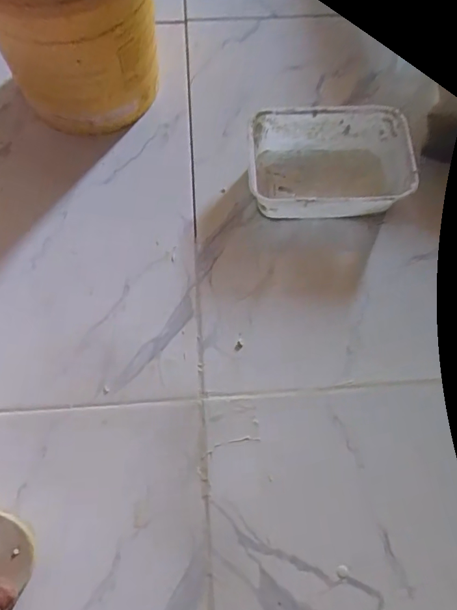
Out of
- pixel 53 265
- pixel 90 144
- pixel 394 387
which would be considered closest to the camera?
pixel 394 387

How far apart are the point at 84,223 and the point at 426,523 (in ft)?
1.482

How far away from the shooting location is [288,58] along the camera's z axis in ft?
2.270

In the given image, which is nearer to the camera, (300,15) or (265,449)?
(265,449)

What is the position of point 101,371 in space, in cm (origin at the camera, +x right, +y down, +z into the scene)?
(-12.5, 6.6, 47.5)

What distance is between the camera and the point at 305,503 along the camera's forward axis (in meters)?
0.433

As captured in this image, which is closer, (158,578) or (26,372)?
(158,578)

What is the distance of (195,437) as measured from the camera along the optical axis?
0.453 metres

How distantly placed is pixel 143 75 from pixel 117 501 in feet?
1.475

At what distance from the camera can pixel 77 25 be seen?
16.82 inches

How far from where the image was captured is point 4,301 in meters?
0.501

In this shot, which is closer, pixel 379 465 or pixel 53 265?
pixel 379 465

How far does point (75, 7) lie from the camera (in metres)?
0.403

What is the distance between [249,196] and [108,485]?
1.093 feet

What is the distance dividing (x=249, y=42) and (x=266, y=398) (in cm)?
48.7

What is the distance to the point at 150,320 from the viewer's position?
1.633 feet

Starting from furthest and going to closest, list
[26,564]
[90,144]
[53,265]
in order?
1. [90,144]
2. [53,265]
3. [26,564]

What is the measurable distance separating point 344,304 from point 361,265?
4.9cm

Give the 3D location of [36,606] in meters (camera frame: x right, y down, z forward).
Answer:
(-0.158, 0.248, 0.396)

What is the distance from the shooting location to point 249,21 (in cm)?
64.4

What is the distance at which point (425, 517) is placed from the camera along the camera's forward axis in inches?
16.47

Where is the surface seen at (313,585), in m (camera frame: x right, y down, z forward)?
(0.072, 0.239, 0.410)

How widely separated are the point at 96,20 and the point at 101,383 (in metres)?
0.330
